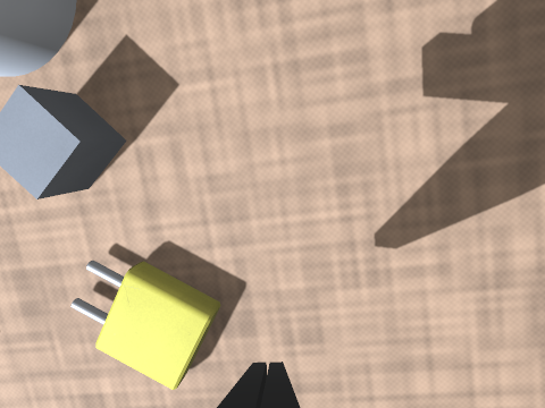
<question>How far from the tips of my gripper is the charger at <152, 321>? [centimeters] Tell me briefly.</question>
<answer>Around 5.8 cm to the charger at <152, 321>.</answer>
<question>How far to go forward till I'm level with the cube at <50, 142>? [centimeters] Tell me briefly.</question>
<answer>Around 1.8 cm to go.</answer>
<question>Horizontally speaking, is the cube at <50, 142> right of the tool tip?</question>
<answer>No.</answer>
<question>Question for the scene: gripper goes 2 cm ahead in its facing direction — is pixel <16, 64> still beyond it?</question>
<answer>Yes.</answer>
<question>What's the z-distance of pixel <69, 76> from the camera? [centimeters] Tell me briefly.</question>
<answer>Estimated at 14.8 cm.</answer>
